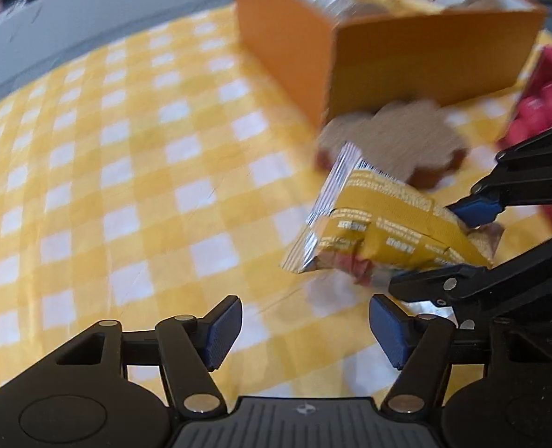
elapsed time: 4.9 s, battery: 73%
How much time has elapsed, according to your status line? 4.9 seconds
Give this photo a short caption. Gold packet above a checked tablecloth
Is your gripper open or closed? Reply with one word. Open
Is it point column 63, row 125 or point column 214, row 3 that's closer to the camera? point column 63, row 125
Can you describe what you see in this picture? A shiny gold wrapped packet is held by a black gripper above a yellow-and-white checked tablecloth, with a brown cardboard-like box and other blurry items behind it.
